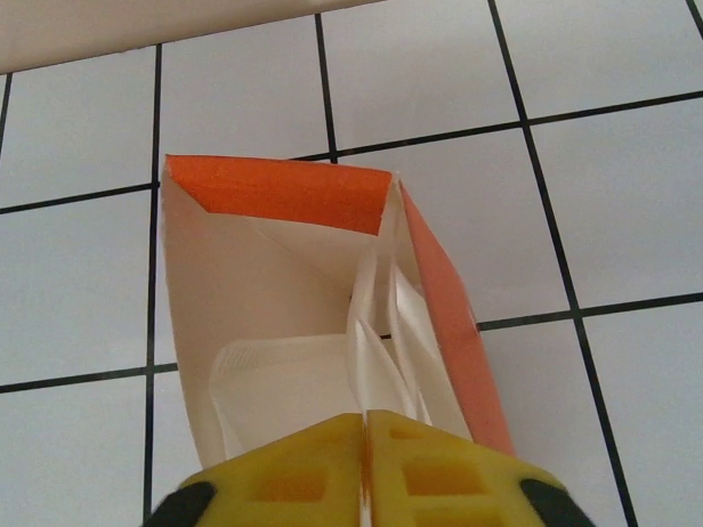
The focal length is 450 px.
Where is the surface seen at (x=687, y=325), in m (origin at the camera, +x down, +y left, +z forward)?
(0.027, -0.145, 0.191)

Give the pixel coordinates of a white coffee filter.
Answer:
(372, 333)

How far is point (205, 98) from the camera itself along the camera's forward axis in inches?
10.26

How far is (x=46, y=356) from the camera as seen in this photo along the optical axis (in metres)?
0.225

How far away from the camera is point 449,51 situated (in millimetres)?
249

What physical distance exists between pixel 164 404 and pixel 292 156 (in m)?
0.139

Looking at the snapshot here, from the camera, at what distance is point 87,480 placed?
0.203 metres

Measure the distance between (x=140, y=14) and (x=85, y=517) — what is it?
26.8 centimetres

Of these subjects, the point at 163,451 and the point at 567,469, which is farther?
the point at 163,451

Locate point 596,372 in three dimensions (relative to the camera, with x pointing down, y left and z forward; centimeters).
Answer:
(4.7, -10.5, 19.0)

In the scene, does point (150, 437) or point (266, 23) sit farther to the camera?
point (266, 23)

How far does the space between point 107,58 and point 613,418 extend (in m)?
0.336

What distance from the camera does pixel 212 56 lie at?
26.9cm

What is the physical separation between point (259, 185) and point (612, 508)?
0.185 metres

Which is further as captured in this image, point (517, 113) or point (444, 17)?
point (444, 17)

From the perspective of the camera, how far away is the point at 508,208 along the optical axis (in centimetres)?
21.7

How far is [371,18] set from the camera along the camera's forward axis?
263mm

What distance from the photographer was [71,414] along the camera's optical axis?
21.4 cm
